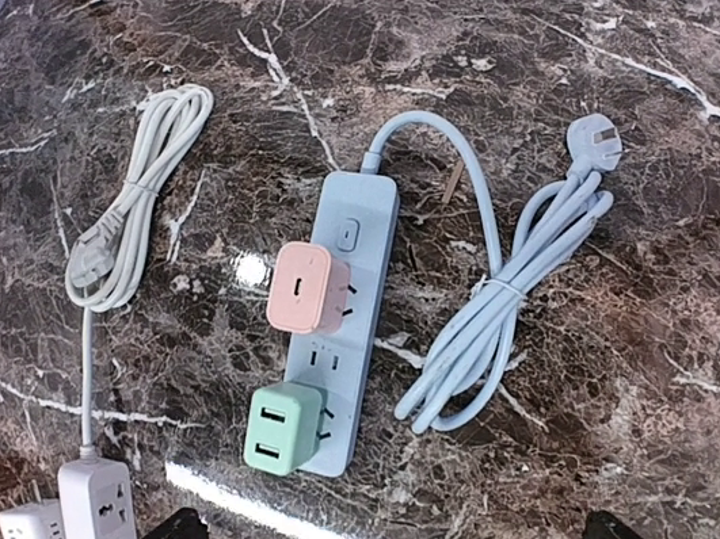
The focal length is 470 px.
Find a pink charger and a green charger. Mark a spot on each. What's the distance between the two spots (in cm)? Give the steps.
Pink charger: pixel (308, 295), depth ~ 21.4 cm
Green charger: pixel (281, 440), depth ~ 20.7 cm
Offset across the image ~ 6.9 cm
Depth offset = 21.4 - 20.7 = 0.7 cm
Total distance = sqrt(offset across the image**2 + depth offset**2) = sqrt(6.9**2 + 0.7**2) = 6.9 cm
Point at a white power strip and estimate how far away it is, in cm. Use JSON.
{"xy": [357, 214], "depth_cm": 25.8}
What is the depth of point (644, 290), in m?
0.260
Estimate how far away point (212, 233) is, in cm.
29.9
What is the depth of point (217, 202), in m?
0.301
